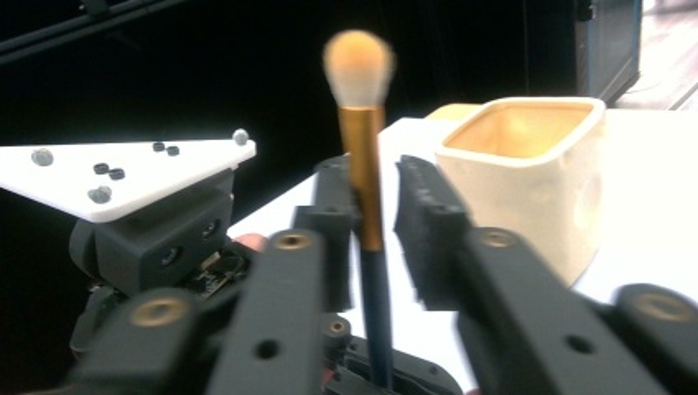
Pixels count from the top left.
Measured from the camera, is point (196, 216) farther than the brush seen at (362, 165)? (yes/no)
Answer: Yes.
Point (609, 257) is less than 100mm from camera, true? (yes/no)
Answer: No.
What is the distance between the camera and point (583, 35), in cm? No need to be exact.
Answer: 131cm.
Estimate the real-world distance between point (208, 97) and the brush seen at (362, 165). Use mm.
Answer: 795mm.
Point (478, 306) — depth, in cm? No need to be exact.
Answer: 7cm.
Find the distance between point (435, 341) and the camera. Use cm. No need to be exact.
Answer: 24cm.
